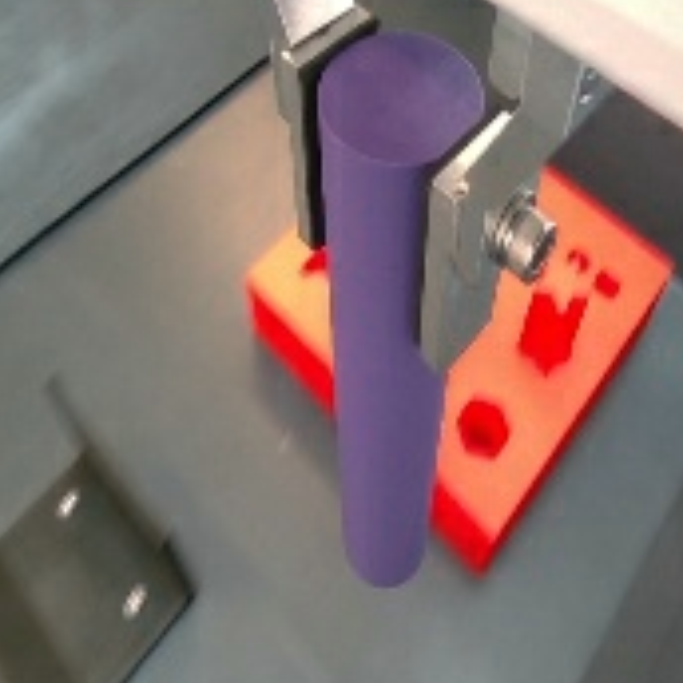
At what distance from the camera does pixel x=522, y=677 appear? A rough figure will do.
Answer: 38 cm
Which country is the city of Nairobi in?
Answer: Nairobi is in Kenya.
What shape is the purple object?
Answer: It is a long cylinder.
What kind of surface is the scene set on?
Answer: It is set on a smooth, flat grey surface.
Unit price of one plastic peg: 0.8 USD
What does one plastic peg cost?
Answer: 0.8 USD
For this image, determine the depth of the board @ x=573, y=391. A rough figure will do.
Answer: 41 cm
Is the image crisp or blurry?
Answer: Blurry
Answer this for the image: pixel x=311, y=446 closer to the camera than pixel x=363, y=399? Yes or no?
Answer: No
depth of pixel x=53, y=61 relative to pixel x=136, y=418, how much more
A rough figure will do.
Answer: 9 cm
